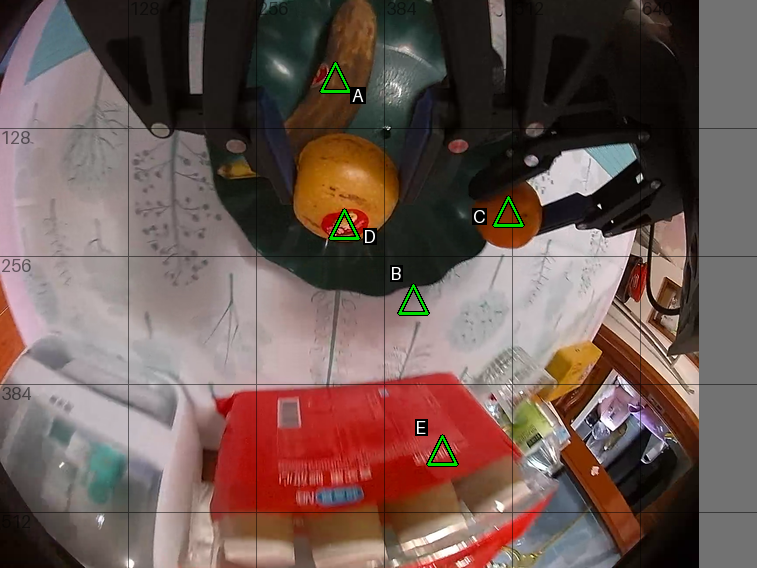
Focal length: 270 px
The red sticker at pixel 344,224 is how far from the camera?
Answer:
11.2 cm
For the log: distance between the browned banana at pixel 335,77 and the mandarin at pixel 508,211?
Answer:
12.4 cm
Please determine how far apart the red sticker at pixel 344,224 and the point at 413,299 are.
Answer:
15.5 cm
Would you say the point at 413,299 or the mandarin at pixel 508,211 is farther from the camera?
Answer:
the point at 413,299
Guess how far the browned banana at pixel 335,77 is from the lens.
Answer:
12.6 cm
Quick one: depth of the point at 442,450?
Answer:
18.1 cm
